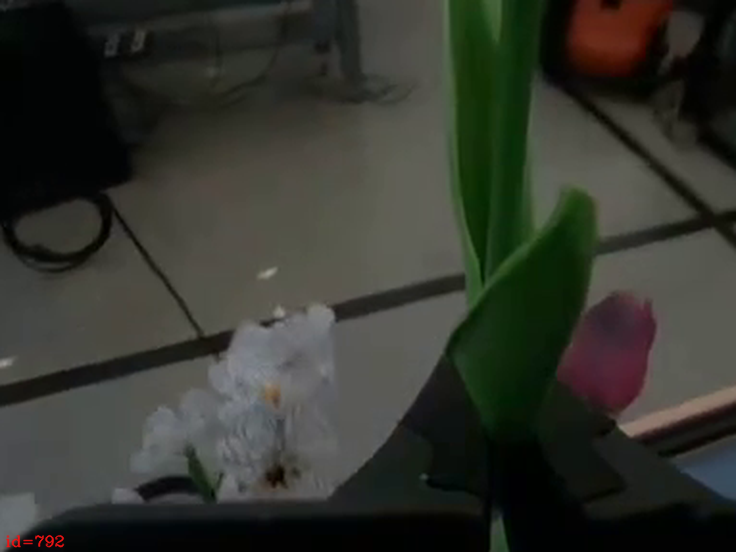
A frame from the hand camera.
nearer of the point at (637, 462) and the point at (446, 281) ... point at (637, 462)
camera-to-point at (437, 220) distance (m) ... 2.11
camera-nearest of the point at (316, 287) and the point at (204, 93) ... point at (316, 287)
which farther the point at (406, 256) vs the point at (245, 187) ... point at (245, 187)
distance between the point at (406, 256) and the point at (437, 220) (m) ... 0.21
